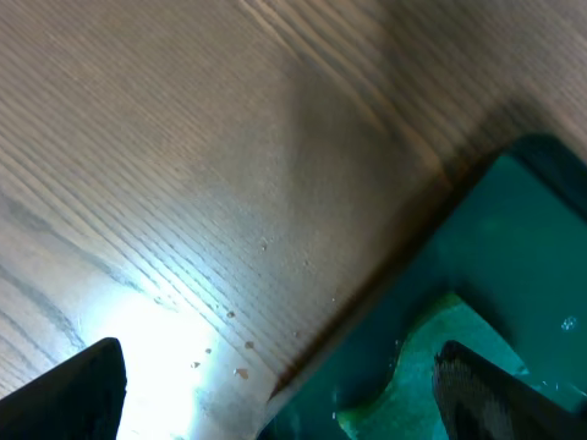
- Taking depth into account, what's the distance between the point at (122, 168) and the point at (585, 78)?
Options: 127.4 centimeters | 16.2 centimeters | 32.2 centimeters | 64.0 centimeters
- 32.2 centimeters
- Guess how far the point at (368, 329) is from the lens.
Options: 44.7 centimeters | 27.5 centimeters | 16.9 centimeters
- 27.5 centimeters
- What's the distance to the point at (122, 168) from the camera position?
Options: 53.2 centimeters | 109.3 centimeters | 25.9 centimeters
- 25.9 centimeters
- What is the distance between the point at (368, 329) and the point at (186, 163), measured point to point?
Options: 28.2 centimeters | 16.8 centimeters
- 16.8 centimeters
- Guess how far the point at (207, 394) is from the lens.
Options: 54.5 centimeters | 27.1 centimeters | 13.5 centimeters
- 27.1 centimeters
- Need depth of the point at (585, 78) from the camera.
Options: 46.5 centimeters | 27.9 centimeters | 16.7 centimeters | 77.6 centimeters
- 27.9 centimeters
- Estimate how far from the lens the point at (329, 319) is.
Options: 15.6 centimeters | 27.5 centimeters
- 27.5 centimeters
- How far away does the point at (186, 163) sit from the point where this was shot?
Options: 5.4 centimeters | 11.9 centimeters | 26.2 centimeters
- 26.2 centimeters
